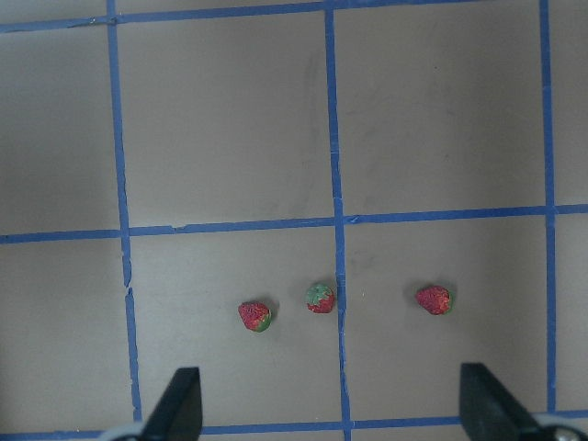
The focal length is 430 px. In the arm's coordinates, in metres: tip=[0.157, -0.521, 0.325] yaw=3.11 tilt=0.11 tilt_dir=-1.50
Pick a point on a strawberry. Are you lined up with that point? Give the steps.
Strawberry: pixel (319, 294)
Going straight down, the gripper lands at: (312, 274)
Gap right in the picture ~ 0.006 m
Gap up in the picture ~ -0.019 m
Picture right, in the arm's axes = (cos(yaw), sin(yaw)) = (cos(3.11), sin(3.11)) = (-1.000, 0.032)
Picture up, in the arm's axes = (-sin(yaw), cos(yaw)) = (-0.032, -1.000)
Move = gap right * picture right + gap up * picture up = 0.006 * (-1.000, 0.032) + (-0.019) * (-0.032, -1.000) = (-0.005, 0.019) m
New position = tip + move = (0.157, -0.521) + (-0.005, 0.019) = (0.152, -0.502) m
Length of the move = sqrt((-0.005)**2 + 0.019**2) = 0.01965 m
Lined up (within 0.02 m)? 0.01965 < 0.02, so yes
